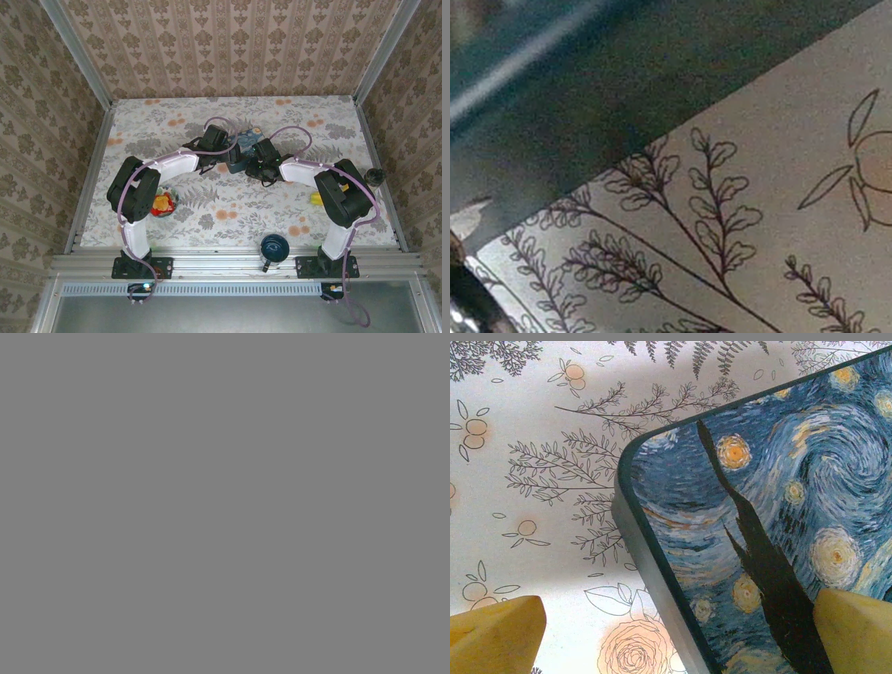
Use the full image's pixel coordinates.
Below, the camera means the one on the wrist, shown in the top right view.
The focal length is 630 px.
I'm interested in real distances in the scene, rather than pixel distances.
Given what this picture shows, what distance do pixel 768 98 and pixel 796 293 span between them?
3.0cm

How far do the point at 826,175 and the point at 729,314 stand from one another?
0.086 ft

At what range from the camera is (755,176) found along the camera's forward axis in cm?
9.7

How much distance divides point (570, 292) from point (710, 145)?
1.40 inches

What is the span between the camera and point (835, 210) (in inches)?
3.74

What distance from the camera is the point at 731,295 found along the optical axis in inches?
3.94

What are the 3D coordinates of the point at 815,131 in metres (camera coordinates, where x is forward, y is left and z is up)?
(0.095, -0.021, 0.005)

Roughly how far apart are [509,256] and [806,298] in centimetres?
5.1

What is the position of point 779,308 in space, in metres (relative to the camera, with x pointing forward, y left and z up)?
(0.099, -0.016, -0.022)

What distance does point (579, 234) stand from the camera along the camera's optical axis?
0.106m

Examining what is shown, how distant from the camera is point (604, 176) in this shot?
10.4cm

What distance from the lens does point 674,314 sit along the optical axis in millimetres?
103

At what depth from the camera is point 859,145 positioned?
0.306ft

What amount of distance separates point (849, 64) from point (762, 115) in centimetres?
1.4

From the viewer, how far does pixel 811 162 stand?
0.095m

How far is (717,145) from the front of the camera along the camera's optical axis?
98 mm

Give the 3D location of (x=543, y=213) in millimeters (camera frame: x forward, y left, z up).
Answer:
(107, 22, -8)
